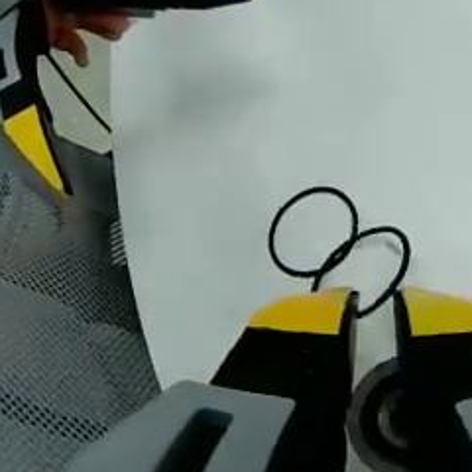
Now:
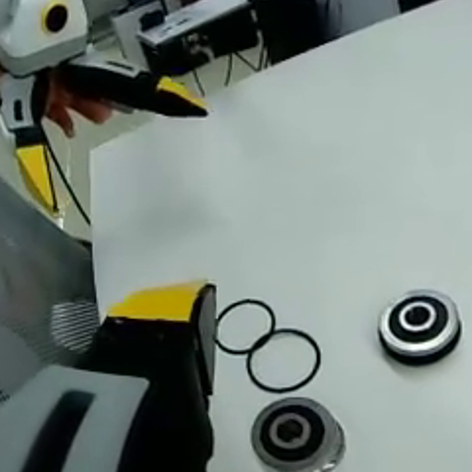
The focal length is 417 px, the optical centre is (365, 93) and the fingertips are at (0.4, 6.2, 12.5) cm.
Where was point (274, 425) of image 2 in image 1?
[383, 411]
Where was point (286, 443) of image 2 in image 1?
[398, 438]
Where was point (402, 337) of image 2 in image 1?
out of view
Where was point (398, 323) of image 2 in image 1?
out of view
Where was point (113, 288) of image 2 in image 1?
[142, 209]
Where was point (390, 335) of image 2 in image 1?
out of view
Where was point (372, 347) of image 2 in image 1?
out of view
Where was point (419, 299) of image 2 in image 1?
out of view
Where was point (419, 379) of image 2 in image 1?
out of view
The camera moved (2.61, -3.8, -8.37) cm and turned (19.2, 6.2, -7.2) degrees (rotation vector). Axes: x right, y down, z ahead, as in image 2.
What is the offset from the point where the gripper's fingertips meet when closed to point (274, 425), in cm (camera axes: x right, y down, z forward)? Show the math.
In image 1: (383, 411)
Lens distortion: too large to triangulate
Estimated depth ≈ 14.2 cm
Right of the camera ≈ -4.2 cm
Down from the camera ≈ 15.2 cm
From the fingertips = (right, down, depth) - fingertips = (-4.2, 15.2, 14.2) - (0.4, 6.2, 12.5) = (-4.6, 9.0, 1.7) cm
Between the fingers? no
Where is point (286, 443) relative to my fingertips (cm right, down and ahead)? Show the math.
In image 1: (398, 438)
Lens distortion: significant, but it mostly cancels in the depth
With the camera's turn undone = (398, 438) rotated by (-19.2, -6.2, 7.2) degrees = (281, 783)
Parallax in y = 783 - 443 = 340 px
Pixels from centre = 783 - 93 = 690 px
Depth = (focal length × move down - pixels from centre × move ahead) / parallax = (417 × (-3.8) - 690 × (-8.37)) / 340 = (-1584.6 - (-5775.3)) / 340 = 4190.7 / 340 = 12.3 cm
Right of the camera ≈ -3.3 cm
Down from the camera ≈ 14.4 cm
From the fingertips = (right, down, depth) - fingertips = (-3.3, 14.4, 12.3) - (0.4, 6.2, 12.5) = (-3.7, 8.2, -0.2) cm
Between the fingers? no
